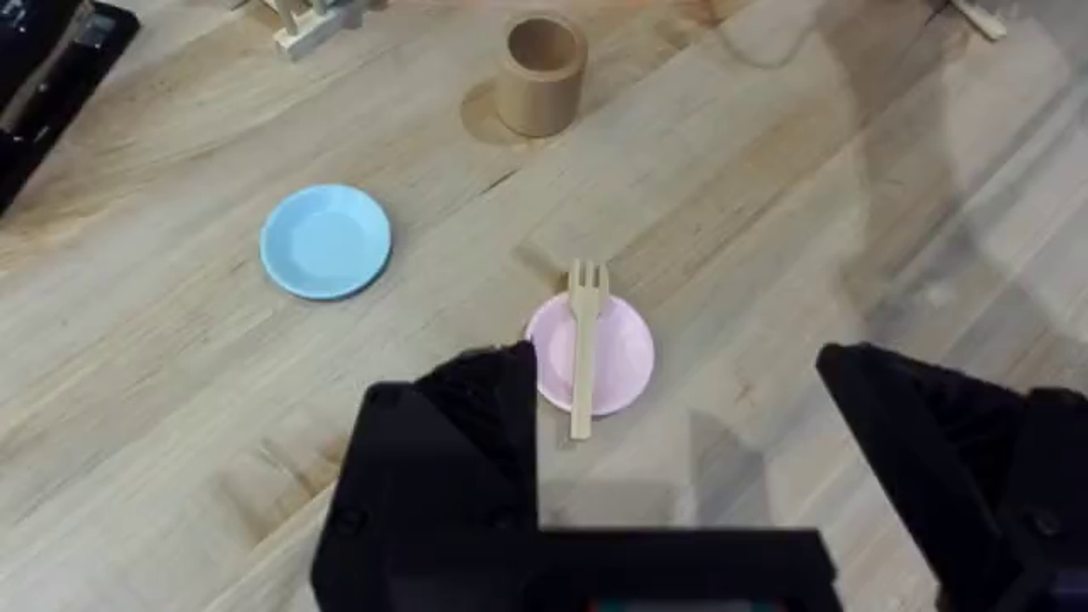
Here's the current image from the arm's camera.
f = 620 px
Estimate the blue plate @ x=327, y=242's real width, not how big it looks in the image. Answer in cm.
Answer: 8.0
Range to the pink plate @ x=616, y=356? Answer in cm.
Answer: 37.8
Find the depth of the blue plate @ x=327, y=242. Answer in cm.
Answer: 39.3
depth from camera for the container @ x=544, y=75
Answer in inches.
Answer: 15.2
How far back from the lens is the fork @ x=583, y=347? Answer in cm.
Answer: 37.4
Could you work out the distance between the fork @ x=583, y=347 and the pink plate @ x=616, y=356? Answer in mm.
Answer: 21
